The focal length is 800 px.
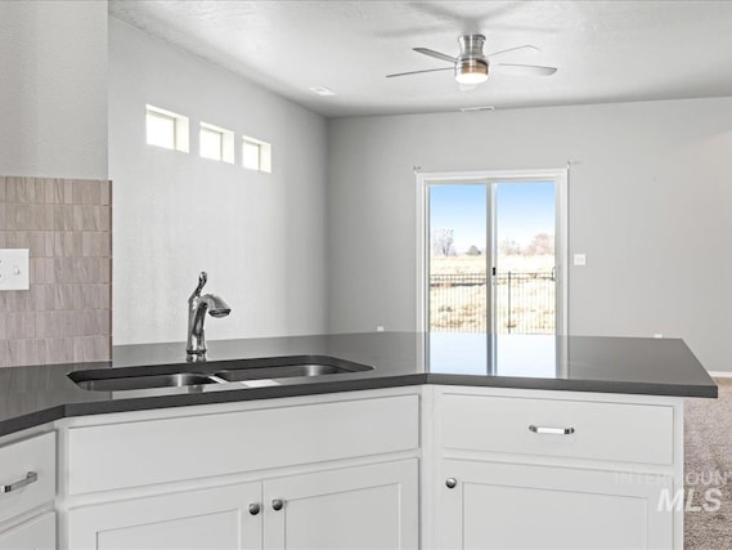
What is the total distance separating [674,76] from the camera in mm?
6871

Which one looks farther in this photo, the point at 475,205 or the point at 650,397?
the point at 475,205

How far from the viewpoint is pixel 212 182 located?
21.1 feet

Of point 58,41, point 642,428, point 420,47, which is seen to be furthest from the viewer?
point 420,47

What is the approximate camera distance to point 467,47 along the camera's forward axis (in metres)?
5.55

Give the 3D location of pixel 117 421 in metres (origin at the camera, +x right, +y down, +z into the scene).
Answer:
(-0.51, 0.30, 1.65)

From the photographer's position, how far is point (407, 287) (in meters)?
8.73

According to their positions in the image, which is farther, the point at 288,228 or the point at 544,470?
the point at 288,228

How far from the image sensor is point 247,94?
22.7 ft

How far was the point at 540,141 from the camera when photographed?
8245 millimetres

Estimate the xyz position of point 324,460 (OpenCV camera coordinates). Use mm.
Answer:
(-97, 438, 1881)

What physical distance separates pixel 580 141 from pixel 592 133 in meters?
0.13

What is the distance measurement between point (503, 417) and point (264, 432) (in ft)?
1.90

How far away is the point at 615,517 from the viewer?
186 centimetres

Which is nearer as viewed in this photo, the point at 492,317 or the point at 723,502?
the point at 723,502

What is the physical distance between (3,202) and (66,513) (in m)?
0.92

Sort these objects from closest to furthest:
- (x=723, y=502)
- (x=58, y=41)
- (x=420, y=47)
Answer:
(x=58, y=41) < (x=723, y=502) < (x=420, y=47)

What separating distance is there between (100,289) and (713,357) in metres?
6.96

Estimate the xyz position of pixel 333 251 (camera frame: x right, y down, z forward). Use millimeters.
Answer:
(-362, -261, 8959)

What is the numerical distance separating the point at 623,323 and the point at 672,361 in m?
6.08

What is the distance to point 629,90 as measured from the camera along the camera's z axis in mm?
7432

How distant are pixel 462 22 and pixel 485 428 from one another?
385cm

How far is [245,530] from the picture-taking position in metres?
1.78
